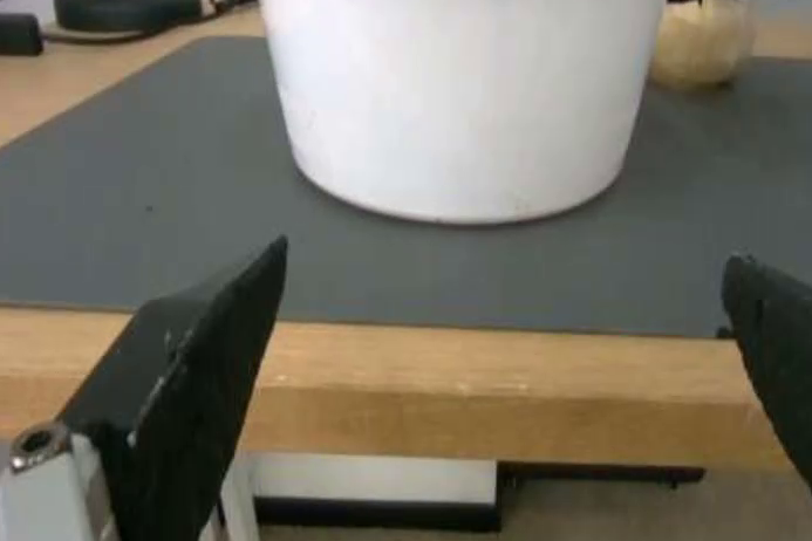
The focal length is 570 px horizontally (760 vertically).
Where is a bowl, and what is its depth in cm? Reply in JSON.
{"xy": [461, 62], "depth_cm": 23.5}
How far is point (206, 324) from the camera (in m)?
0.094
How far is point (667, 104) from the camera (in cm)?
43.5
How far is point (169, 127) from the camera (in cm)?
36.9
